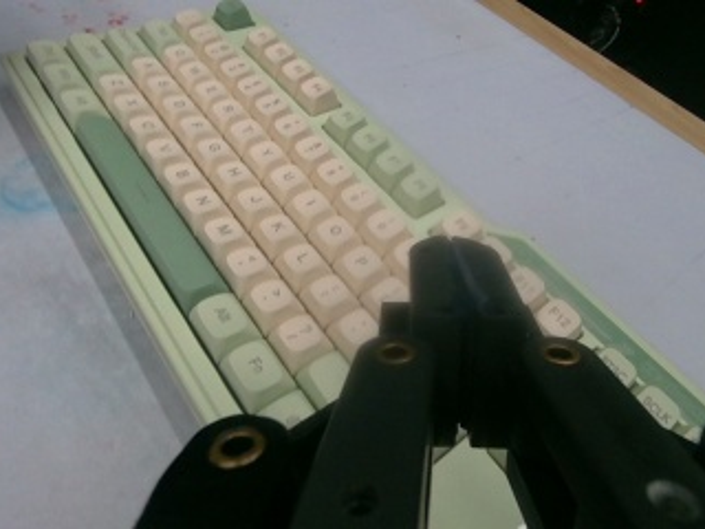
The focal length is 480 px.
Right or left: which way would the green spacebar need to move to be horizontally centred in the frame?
Right.
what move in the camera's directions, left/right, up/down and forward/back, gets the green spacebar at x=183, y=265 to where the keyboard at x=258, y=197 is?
0.020m right, then 0.029m up, then 0.026m forward.
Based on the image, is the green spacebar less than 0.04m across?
Yes.
